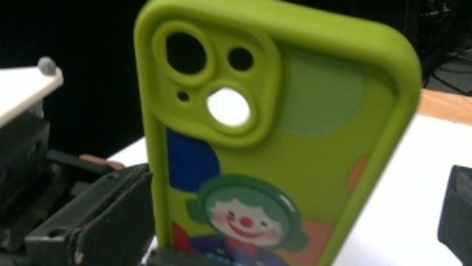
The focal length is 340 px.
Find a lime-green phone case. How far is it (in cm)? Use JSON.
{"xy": [266, 175], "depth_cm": 11.1}
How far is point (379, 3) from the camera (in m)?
1.41
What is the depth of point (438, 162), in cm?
36.2
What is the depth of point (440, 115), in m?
0.46
